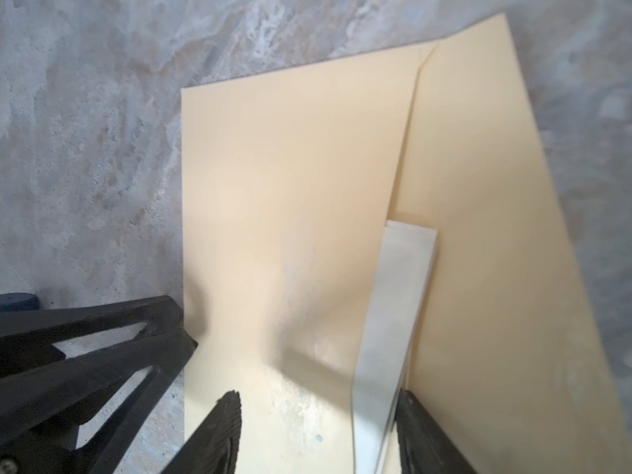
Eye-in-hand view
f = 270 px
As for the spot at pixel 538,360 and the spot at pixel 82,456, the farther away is the spot at pixel 82,456.
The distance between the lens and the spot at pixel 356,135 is 3.8 inches.
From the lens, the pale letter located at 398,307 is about 3.6 inches away.
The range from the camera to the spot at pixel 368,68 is 3.7 inches.
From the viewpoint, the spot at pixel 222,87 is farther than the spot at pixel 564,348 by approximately 1.8 inches.
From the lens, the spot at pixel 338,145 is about 3.9 inches away.
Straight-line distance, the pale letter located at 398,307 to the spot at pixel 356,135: 2.3 inches.
